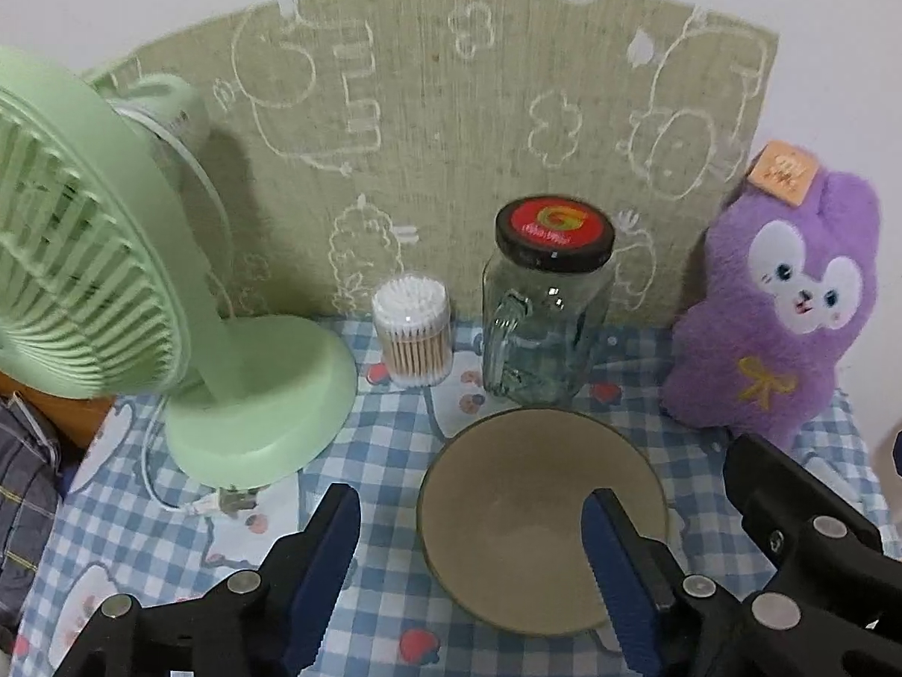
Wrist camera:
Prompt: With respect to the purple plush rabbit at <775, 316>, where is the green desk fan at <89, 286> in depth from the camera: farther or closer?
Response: closer

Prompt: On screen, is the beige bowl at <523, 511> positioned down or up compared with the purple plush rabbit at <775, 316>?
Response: down

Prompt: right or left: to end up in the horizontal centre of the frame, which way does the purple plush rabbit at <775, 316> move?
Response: left

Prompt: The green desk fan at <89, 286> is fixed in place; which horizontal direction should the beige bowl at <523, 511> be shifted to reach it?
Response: left

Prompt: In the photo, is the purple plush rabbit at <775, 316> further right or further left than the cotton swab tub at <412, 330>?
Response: right

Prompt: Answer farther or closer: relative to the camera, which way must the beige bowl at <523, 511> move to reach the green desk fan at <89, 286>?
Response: closer

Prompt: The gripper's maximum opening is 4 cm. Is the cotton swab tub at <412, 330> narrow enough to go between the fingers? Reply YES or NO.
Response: NO

